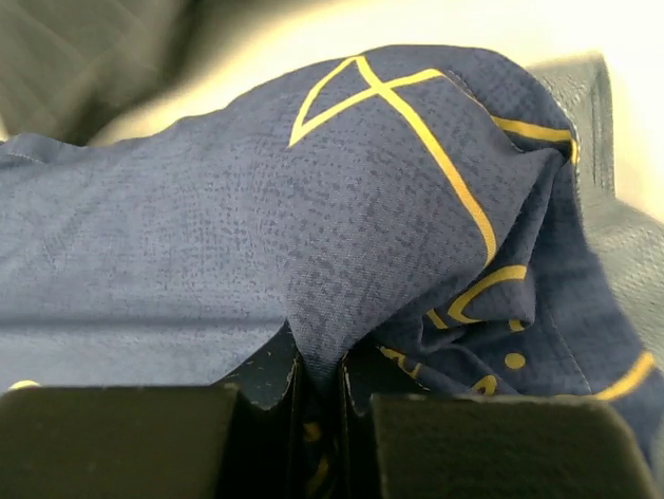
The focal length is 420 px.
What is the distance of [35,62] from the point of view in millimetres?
378

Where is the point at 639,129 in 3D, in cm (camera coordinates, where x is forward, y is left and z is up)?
(19.4, -14.6, 5.7)

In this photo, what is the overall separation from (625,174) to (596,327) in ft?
0.279

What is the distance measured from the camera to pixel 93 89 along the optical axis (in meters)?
0.390

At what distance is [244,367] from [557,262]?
136 mm

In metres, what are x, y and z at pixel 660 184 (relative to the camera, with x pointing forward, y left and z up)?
(0.188, -0.152, 0.030)

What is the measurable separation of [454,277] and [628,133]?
0.497ft

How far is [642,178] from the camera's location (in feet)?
0.629

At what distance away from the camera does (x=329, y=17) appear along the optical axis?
0.296 metres

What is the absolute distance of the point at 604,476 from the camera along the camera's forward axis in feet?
0.099

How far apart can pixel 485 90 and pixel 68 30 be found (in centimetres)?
37.5

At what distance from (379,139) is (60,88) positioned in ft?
1.340

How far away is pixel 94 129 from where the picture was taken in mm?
432

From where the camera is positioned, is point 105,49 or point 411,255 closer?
point 411,255

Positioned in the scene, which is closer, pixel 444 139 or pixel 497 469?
pixel 497 469

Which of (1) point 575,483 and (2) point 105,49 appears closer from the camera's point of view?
(1) point 575,483

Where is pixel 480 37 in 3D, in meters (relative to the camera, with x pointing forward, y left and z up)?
(0.237, -0.086, 0.123)

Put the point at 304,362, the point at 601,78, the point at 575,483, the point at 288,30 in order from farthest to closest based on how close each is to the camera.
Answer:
the point at 288,30 → the point at 601,78 → the point at 304,362 → the point at 575,483

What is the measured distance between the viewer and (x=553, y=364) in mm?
157

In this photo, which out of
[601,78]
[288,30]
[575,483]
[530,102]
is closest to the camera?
[575,483]

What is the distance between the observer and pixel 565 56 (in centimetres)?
21.3

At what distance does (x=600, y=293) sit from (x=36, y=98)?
487 mm

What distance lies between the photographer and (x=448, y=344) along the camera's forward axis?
0.492 ft
